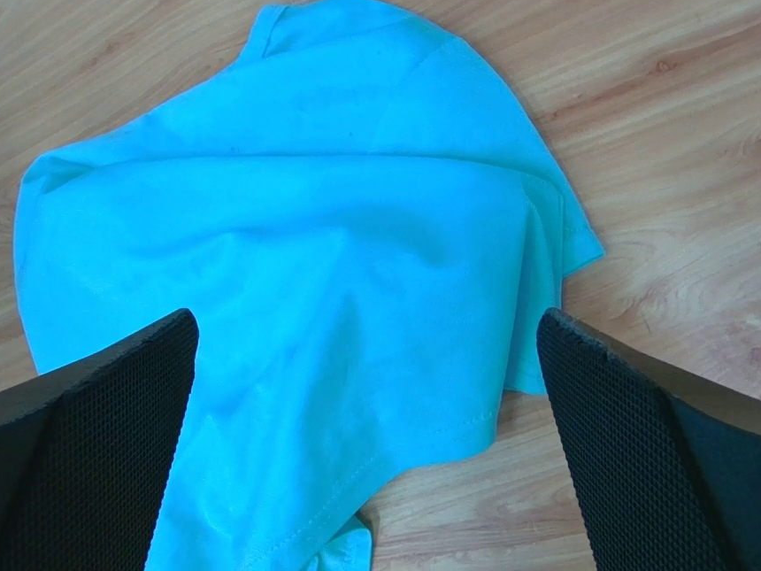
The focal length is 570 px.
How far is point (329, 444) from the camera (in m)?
0.29
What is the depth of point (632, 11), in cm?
28.4
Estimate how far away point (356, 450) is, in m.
0.29
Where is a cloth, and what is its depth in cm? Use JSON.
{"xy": [305, 240], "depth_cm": 29.9}
